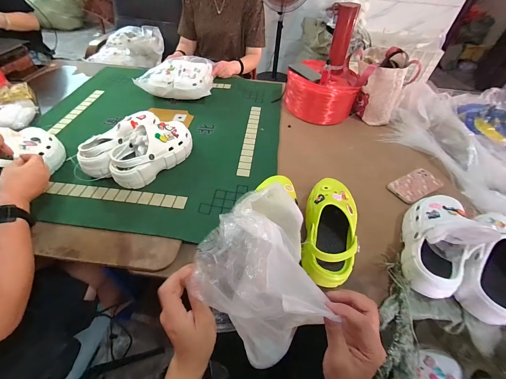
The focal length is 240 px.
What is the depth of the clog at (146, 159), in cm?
67.7
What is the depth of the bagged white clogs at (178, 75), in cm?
99.0
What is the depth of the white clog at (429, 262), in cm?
52.1
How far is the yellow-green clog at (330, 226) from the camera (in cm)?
53.0
